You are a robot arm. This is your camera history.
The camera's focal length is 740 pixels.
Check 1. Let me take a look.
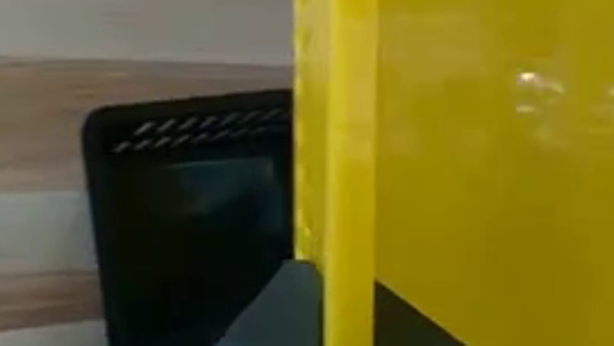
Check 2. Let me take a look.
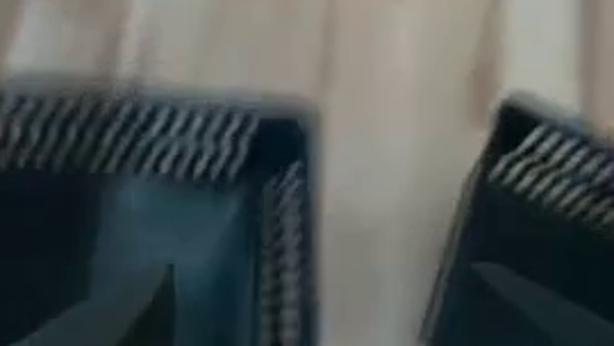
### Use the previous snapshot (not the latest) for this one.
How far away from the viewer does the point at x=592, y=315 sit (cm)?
19.1 cm

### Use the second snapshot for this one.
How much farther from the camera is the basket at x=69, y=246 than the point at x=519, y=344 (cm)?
19.9 cm

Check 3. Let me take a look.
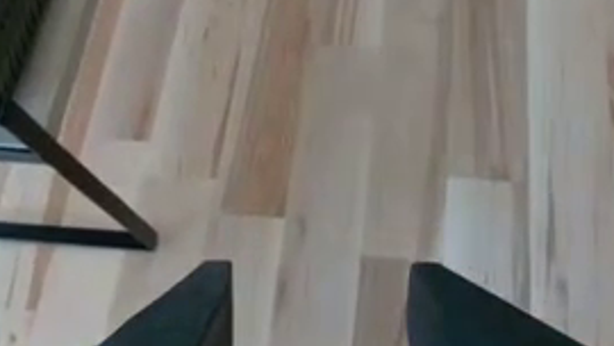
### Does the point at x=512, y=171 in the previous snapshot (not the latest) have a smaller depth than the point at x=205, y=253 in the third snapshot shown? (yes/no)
Yes

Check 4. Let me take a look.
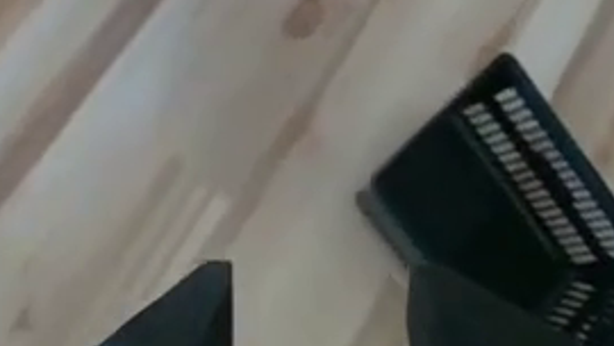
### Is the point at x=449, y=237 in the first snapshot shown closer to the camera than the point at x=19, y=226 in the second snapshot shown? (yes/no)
Yes

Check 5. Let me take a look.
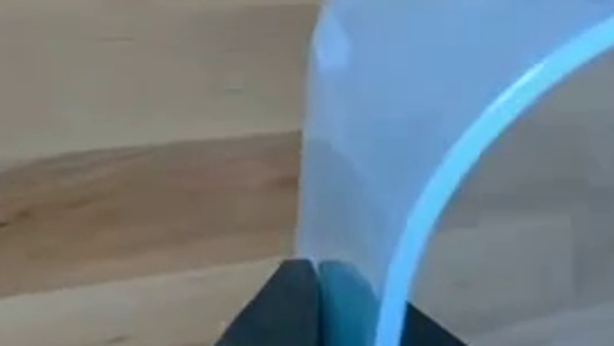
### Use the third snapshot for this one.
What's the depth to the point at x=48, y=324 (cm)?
40.5 cm

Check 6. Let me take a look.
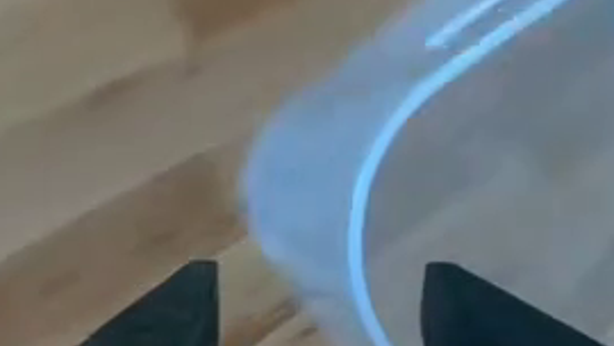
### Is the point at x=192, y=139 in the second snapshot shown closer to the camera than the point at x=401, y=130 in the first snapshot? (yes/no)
No

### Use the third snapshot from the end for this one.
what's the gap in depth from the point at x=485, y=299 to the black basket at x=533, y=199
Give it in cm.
34.4 cm

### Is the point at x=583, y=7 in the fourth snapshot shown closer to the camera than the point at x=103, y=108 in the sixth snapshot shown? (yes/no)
No

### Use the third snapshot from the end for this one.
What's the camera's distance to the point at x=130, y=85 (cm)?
36.3 cm

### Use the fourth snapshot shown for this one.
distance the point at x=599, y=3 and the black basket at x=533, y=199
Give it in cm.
15.3 cm

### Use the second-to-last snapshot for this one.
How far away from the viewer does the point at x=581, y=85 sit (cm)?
31.6 cm

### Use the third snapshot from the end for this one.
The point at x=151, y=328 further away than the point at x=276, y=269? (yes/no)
No

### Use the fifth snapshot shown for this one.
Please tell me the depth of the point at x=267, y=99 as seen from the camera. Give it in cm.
25.9 cm

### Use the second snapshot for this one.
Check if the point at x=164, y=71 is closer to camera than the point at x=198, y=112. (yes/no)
No

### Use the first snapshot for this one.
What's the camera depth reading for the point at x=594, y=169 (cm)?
18.8 cm

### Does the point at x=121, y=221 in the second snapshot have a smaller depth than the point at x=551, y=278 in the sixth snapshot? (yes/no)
Yes

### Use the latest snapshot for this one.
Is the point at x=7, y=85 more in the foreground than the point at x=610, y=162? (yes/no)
Yes

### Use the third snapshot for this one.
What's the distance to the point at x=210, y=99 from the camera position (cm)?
45.8 cm

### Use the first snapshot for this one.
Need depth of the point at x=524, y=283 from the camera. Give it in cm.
18.4 cm

